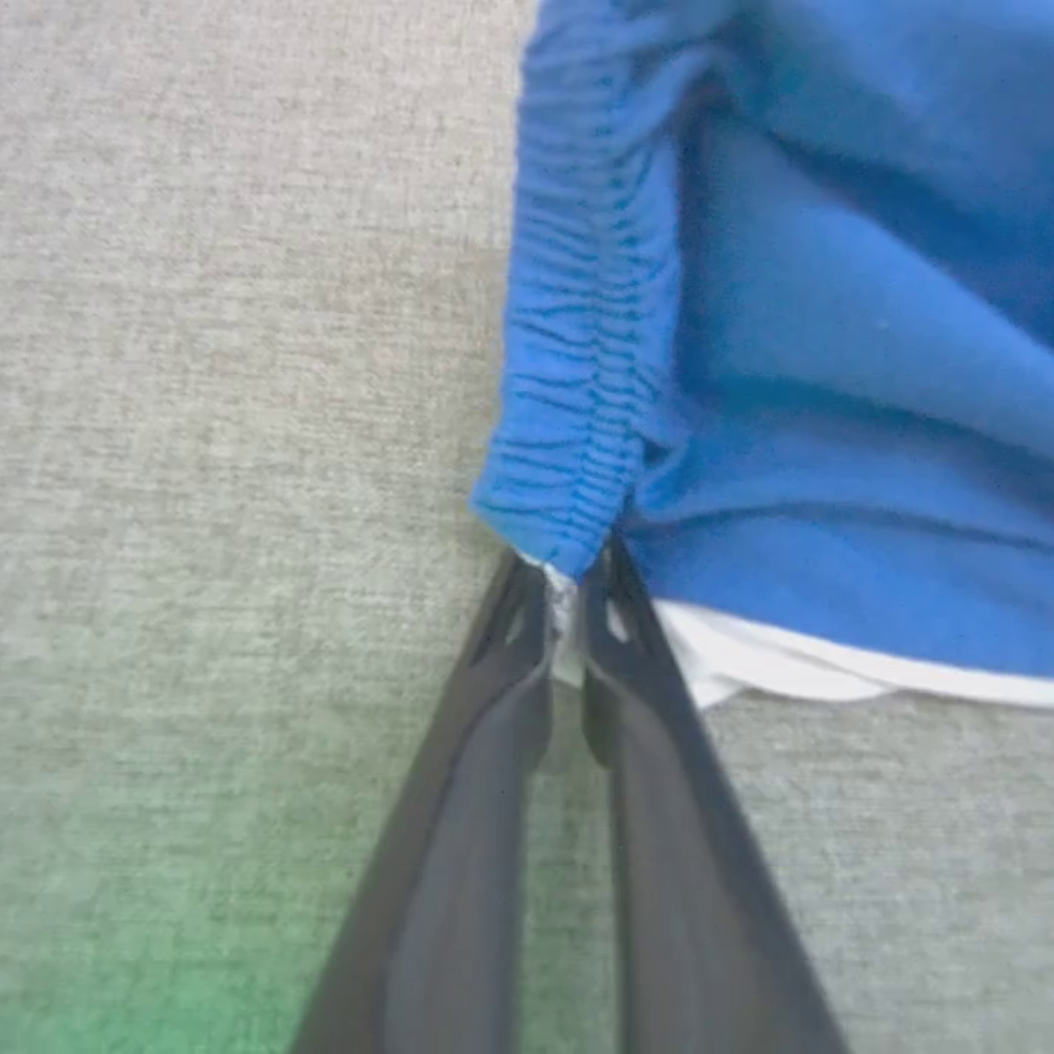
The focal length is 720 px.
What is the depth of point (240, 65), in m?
0.132
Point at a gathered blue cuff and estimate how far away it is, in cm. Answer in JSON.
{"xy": [617, 60], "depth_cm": 7.6}
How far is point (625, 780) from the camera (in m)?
0.068
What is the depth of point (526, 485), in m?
0.091
